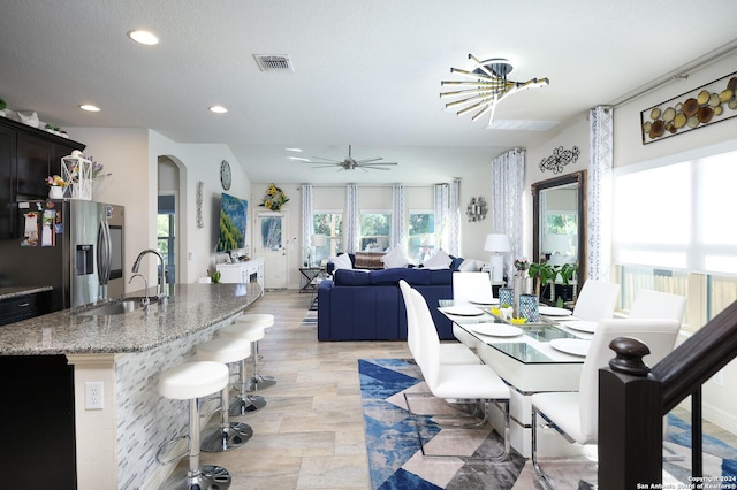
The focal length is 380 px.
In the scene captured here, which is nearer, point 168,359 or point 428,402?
point 168,359

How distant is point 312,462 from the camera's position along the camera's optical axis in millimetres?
2240

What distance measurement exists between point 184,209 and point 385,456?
4539 millimetres

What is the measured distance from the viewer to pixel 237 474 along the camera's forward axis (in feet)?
6.96

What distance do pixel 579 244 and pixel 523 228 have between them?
136cm

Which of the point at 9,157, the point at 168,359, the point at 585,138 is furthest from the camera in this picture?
the point at 585,138

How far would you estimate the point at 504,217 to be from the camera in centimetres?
614

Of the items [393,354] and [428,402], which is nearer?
[428,402]

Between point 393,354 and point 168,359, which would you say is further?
point 393,354

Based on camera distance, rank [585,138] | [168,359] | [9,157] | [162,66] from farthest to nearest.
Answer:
[585,138], [9,157], [162,66], [168,359]

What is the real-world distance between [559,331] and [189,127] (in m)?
4.20

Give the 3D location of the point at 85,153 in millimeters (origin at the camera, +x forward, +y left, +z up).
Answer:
(4352, 3241, 1050)

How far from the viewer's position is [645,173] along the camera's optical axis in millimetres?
3334

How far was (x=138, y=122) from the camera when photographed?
4.12m

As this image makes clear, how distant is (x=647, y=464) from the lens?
2.14ft

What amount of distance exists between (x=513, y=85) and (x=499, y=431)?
2358mm

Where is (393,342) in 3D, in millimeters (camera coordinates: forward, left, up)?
(4770, -311, -1223)

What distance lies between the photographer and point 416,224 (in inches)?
375

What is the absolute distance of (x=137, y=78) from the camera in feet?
9.68

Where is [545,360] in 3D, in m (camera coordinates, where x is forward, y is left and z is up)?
(1.88, -0.87, -0.57)

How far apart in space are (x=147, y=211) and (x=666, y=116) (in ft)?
17.1

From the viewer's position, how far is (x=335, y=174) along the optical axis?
8.70m

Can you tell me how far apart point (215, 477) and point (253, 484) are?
21cm
